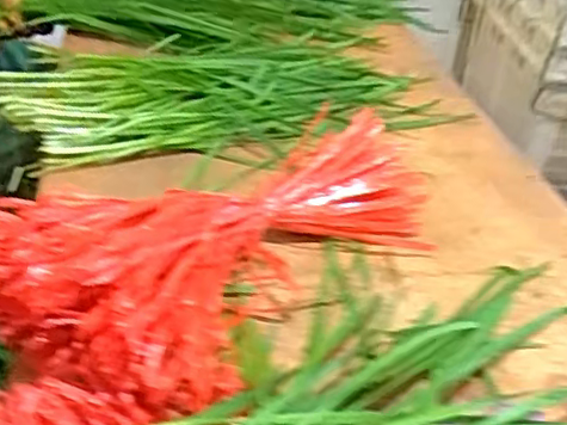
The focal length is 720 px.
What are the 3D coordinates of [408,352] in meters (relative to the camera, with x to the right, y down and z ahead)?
(0.076, 0.085, 0.445)

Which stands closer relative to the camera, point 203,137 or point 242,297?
point 242,297

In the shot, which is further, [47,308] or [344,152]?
[344,152]

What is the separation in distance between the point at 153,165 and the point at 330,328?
0.786 ft

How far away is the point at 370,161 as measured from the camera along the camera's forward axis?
1.933 feet

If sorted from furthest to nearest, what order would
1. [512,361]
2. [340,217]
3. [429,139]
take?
[429,139]
[340,217]
[512,361]

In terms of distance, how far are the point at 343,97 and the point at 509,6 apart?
1.325 m

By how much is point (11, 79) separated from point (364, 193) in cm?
34.4

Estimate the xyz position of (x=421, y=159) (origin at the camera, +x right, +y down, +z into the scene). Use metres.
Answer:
(0.134, -0.052, 0.712)

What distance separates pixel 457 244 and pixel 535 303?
0.247ft

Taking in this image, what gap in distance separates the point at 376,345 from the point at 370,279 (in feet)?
0.284

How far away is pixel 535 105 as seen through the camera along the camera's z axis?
177.2cm

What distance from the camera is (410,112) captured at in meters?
0.787

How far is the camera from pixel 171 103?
0.667 meters

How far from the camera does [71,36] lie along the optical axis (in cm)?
84.3

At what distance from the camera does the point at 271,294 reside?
50.3 centimetres

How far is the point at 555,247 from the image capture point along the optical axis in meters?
0.600

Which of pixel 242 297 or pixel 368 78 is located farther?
pixel 368 78

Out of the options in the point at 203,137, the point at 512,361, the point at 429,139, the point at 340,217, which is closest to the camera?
the point at 512,361

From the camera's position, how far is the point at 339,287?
20.68 inches

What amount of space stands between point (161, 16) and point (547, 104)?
1.184 m

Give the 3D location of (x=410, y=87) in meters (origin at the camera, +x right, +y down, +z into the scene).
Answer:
(0.141, -0.140, 0.820)

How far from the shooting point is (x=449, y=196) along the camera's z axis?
2.130ft
